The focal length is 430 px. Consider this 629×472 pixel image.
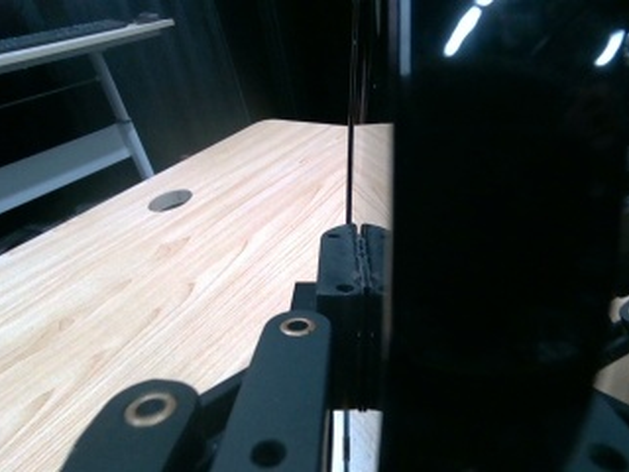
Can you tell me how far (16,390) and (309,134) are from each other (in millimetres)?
438

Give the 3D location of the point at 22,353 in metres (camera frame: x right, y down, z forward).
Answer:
(-0.211, 0.085, 0.317)

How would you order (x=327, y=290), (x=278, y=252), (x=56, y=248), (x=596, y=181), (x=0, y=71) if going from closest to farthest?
(x=596, y=181) → (x=327, y=290) → (x=278, y=252) → (x=56, y=248) → (x=0, y=71)

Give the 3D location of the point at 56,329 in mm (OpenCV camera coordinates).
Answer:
(-197, 71, 334)

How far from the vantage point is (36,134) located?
1641mm

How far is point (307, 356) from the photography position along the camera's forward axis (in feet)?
0.217

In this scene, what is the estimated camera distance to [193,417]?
2.38 inches

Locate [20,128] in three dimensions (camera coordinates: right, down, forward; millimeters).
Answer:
(-1069, -391, 1602)

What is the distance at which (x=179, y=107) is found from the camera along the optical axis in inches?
76.13

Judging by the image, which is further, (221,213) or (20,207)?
(20,207)

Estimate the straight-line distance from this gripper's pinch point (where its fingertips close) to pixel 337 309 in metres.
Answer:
0.031

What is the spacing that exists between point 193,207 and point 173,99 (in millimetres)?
1623

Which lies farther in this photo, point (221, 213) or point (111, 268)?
point (221, 213)

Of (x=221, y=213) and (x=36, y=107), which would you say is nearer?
(x=221, y=213)

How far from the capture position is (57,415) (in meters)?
0.264

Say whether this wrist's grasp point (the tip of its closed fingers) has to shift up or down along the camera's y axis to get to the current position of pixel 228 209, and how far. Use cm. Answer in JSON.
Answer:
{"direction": "up", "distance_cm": 3.5}

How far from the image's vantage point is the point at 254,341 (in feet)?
0.940

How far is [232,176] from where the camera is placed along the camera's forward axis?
52.2cm

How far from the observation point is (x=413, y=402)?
0.191 feet

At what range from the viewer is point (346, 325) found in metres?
0.085

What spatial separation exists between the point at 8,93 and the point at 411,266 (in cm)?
191.0

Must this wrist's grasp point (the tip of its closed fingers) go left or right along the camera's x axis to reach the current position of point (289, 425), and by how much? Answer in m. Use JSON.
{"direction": "left", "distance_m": 0.019}

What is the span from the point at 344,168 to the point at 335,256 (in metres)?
0.396

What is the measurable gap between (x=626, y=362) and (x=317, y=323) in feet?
0.756

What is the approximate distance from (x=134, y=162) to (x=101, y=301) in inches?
67.10

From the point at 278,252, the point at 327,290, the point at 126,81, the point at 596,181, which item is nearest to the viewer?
the point at 596,181

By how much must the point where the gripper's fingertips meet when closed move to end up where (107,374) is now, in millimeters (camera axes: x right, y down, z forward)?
(-151, 83, 172)
